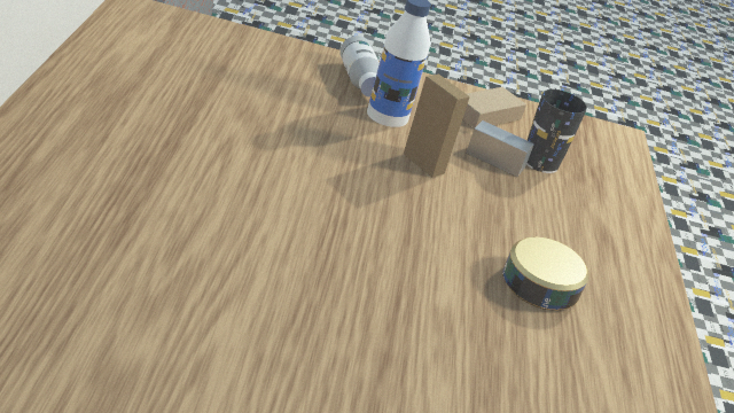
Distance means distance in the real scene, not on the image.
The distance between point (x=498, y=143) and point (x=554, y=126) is 7.2 centimeters.
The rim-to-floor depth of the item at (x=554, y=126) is 9.0 centimeters.
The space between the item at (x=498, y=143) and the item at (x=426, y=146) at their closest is 6.3 centimeters.
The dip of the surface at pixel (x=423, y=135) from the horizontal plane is 90°.
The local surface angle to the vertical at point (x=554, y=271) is 90°.
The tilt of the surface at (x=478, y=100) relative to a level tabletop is 0°.
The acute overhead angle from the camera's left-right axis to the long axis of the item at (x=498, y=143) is 28°.
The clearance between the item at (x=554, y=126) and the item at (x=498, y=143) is 0.8 centimeters.
